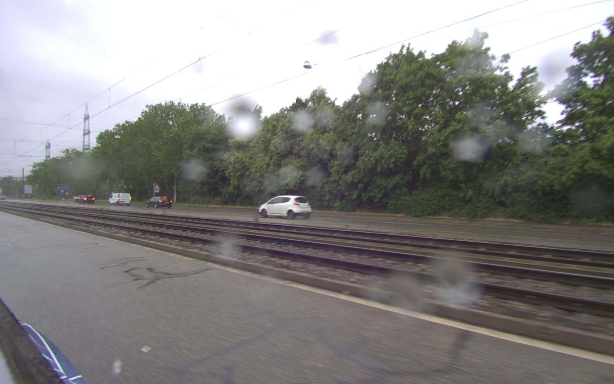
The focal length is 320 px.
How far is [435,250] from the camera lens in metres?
9.08

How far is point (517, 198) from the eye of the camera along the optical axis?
1838cm

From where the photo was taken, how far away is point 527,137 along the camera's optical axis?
23.5 m

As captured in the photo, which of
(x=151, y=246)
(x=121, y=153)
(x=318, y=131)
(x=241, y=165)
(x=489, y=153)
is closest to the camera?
(x=151, y=246)

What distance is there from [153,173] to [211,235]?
47.2 m

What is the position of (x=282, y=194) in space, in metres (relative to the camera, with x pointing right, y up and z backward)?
(-2.07, -0.40, -33.02)

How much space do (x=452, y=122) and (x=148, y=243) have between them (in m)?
20.0

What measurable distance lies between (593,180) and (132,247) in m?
20.2

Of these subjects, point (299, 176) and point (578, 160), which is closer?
point (578, 160)

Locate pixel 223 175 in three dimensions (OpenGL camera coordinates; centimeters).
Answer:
(-1010, 195, -4098)

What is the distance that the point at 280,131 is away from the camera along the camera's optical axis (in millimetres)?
33438

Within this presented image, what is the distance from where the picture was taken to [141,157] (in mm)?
58179

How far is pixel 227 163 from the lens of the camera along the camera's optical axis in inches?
1541

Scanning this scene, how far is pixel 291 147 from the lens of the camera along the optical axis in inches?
1294

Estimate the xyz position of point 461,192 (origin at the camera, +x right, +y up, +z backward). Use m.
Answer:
(11.24, -0.12, -22.56)

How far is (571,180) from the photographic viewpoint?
15637mm

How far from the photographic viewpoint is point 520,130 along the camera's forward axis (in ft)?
64.3

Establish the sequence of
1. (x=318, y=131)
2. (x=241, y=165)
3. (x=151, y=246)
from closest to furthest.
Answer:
(x=151, y=246)
(x=318, y=131)
(x=241, y=165)

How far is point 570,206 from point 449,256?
14.0 metres

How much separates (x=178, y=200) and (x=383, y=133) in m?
41.5

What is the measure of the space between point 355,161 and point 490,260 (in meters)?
23.3

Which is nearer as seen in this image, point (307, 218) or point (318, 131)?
point (307, 218)

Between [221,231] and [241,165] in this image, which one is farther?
[241,165]
